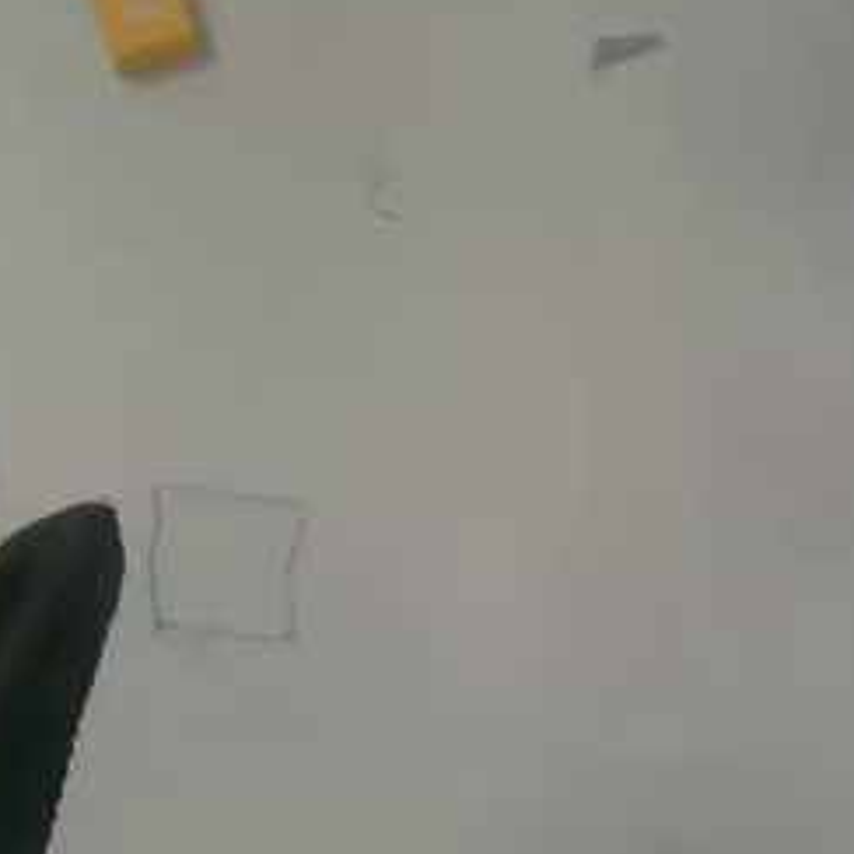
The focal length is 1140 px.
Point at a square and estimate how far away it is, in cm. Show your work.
Location: (229, 533)
Endpoints: (220, 636), (229, 496)
Size in pixels = sqrt((229 - 220)**2 + (636 - 496)**2) = 140 px
Physical size ~ 4.7 cm
Depth = focal length * physical size / size in pixels = 1140 * 4.7 / 140 = 38.3 cm
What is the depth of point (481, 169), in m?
0.40
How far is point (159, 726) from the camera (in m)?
0.38
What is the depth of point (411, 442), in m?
0.39
